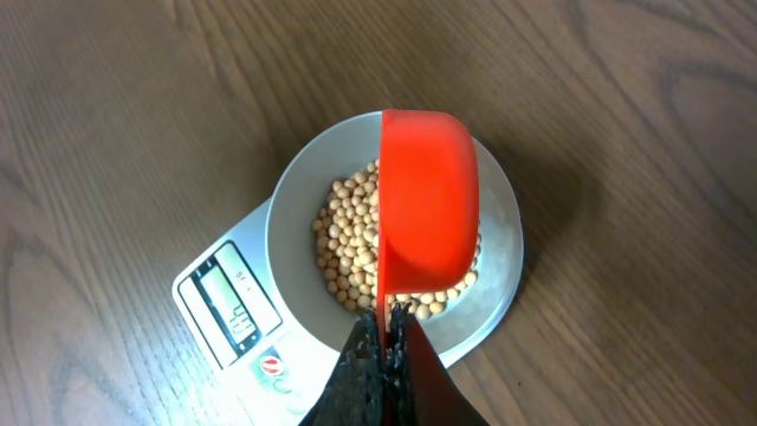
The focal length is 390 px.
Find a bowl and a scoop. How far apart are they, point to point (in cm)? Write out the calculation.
Bowl: pixel (337, 154), depth ≈ 20.7 cm
Scoop: pixel (427, 157), depth ≈ 9.5 cm
Difference across the image ≈ 3.7 cm
Depth difference = 20.7 − 9.5 = 11.2 cm
Distance = √(difference across the image² + depth difference²) = √(3.7² + 11.2²) = 11.8 cm
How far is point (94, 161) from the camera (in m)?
0.32
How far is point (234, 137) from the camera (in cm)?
29.8
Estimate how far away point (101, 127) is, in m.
0.32
